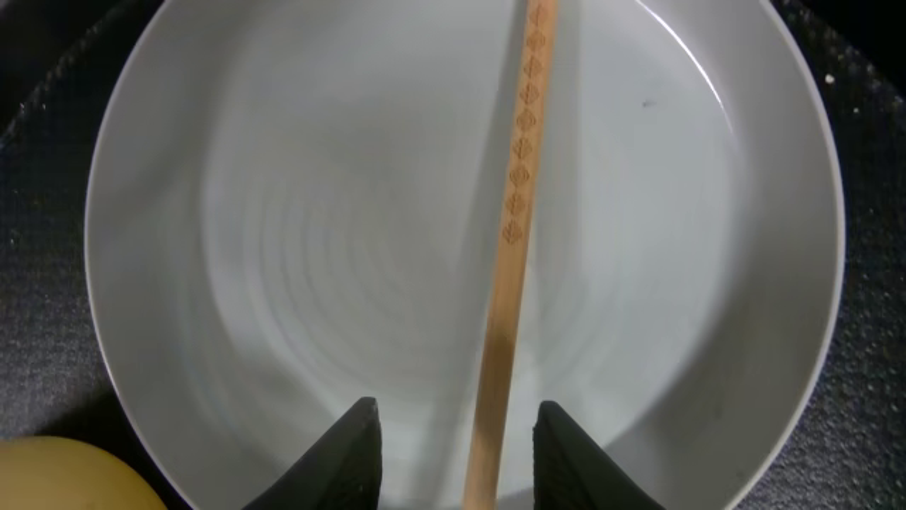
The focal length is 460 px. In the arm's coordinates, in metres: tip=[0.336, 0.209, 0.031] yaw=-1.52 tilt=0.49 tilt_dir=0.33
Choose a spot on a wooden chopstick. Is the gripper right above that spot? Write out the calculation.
Wooden chopstick: pixel (507, 302)
Where the gripper would land: (468, 381)
Gap right in the picture ≈ 0.011 m
Gap up in the picture ≈ 0.023 m
Picture right, in the arm's axes = (cos(yaw), sin(yaw)) = (cos(-1.52), sin(-1.52)) = (0.051, -0.999)
Picture up, in the arm's axes = (-sin(yaw), cos(yaw)) = (0.999, 0.051)
Move = gap right × picture right + gap up × picture up = 0.011 × (0.051, -0.999) + 0.023 × (0.999, 0.051) = (0.024, -0.010) m
Target = tip + move = (0.336, 0.209) + (0.024, -0.010) = (0.360, 0.199) m
Length of the move = √(0.024² + (-0.010)²) = 0.026 m
Lined up (within 0.02 m)? 0.026 ≥ 0.02, so no
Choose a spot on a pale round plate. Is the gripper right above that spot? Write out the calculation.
Pale round plate: pixel (300, 169)
Where the gripper would land: (468, 381)
Gap right in the picture ≈ -0.051 m
Gap up in the picture ≈ 0.063 m
Picture right, in the arm's axes = (cos(yaw), sin(yaw)) = (cos(-1.52), sin(-1.52)) = (0.051, -0.999)
Picture up, in the arm's axes = (-sin(yaw), cos(yaw)) = (0.999, 0.051)
Move = gap right × picture right + gap up × picture up = -0.051 × (0.051, -0.999) + 0.063 × (0.999, 0.051) = (0.060, 0.054) m
Target = tip + move = (0.336, 0.209) + (0.060, 0.054) = (0.396, 0.263) m
Length of the move = √(0.060² + 0.054²) = 0.081 m
Lined up (within 0.02 m)? 0.081 ≥ 0.02, so no
